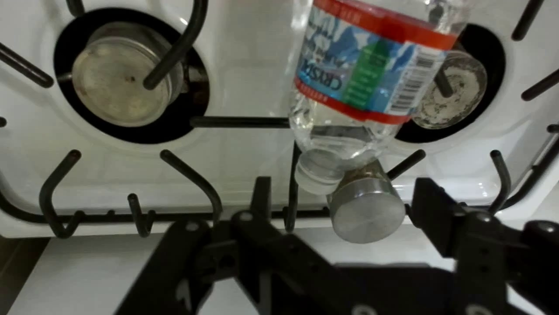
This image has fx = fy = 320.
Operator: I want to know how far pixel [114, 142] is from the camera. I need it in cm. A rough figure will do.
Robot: The depth is 25 centimetres.
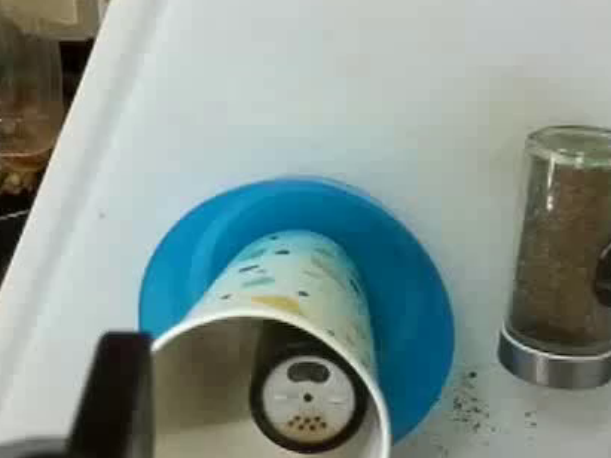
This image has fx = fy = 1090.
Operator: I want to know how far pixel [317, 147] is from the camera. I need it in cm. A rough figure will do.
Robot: The depth is 43 centimetres.
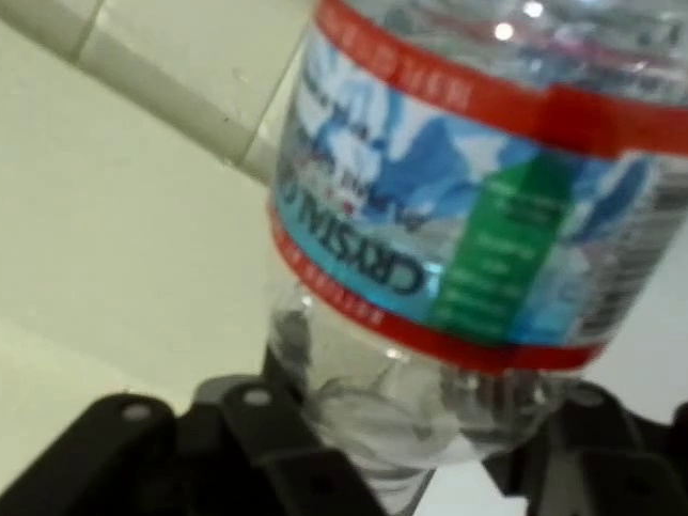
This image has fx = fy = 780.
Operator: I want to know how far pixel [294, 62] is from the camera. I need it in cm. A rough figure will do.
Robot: The depth is 34 centimetres.
